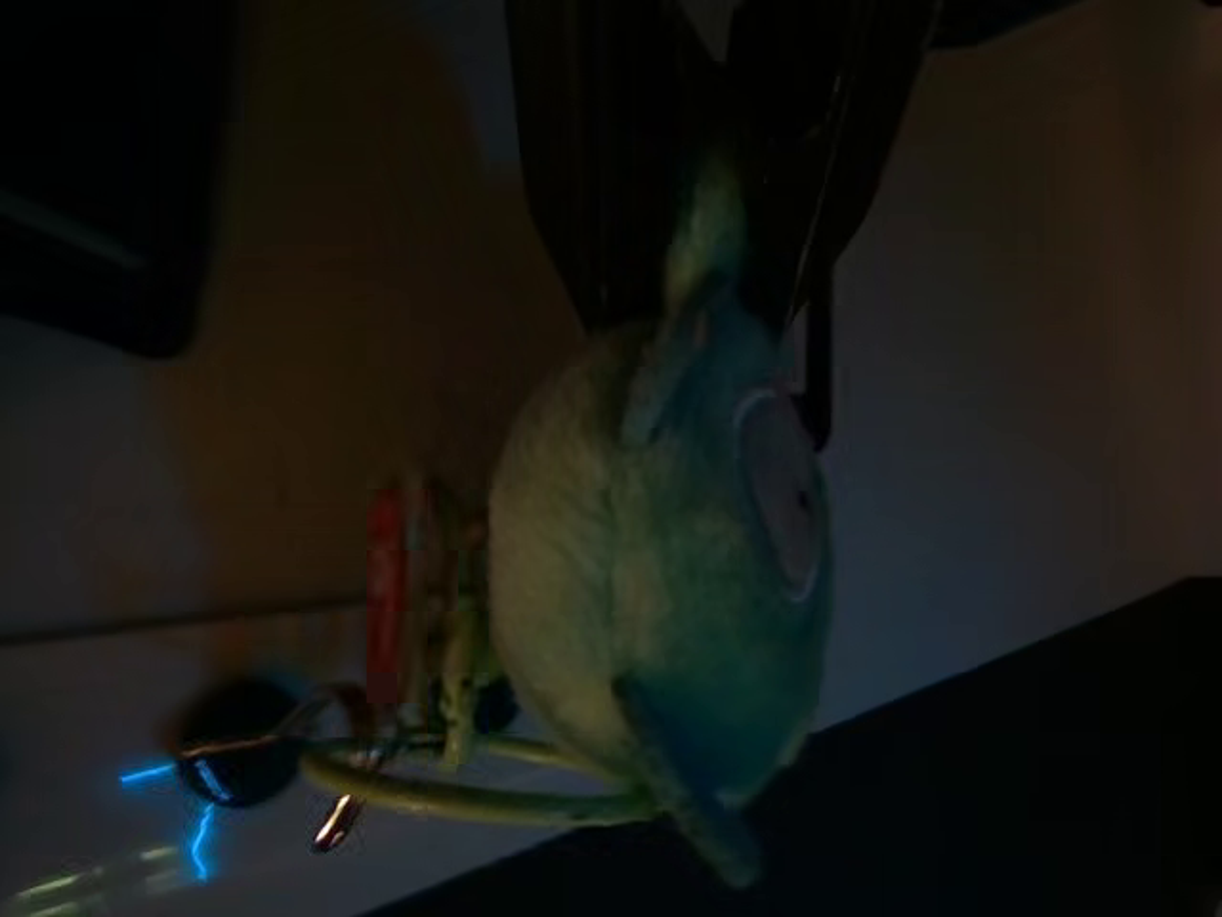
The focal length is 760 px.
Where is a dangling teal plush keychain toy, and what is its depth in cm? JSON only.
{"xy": [659, 549], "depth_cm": 6.4}
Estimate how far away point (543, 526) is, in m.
0.067
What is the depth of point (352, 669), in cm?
12.6
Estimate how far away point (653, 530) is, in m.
0.063
